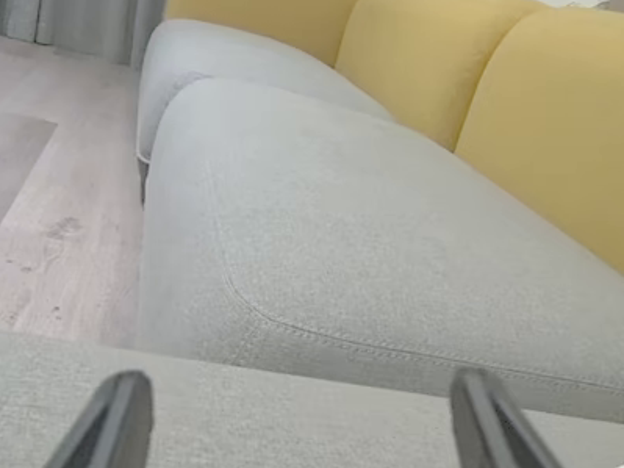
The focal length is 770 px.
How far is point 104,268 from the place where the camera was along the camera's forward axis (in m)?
1.351

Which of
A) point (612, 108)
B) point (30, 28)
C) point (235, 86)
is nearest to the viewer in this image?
point (612, 108)

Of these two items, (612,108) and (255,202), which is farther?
(612,108)

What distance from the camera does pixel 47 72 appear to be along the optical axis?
2803mm

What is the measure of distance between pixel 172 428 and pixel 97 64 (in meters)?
3.129

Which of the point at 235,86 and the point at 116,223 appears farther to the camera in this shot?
the point at 116,223

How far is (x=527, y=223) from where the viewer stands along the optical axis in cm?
102.9

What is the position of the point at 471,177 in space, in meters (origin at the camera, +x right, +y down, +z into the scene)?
(0.251, -0.085, 1.230)

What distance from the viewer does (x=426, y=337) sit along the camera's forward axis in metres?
0.598

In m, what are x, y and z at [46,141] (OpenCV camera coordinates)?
(-0.684, -0.234, 2.002)

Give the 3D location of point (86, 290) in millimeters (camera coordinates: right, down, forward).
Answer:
(-368, 93, 1245)

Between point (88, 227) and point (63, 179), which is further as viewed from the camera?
point (63, 179)

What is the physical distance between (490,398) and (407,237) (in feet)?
2.163

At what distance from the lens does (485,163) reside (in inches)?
59.79

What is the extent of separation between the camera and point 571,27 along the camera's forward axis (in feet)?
4.656

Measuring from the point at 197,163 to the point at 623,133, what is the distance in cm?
61.6

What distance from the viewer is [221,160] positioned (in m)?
0.932

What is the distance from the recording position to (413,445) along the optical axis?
0.356 m

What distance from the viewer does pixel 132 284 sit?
131.7cm

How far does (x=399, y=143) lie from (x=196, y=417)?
3.204 ft

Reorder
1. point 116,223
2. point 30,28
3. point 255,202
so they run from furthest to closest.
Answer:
point 30,28 > point 116,223 > point 255,202

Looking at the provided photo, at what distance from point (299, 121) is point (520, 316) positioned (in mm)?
597

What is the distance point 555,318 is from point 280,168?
36.7cm
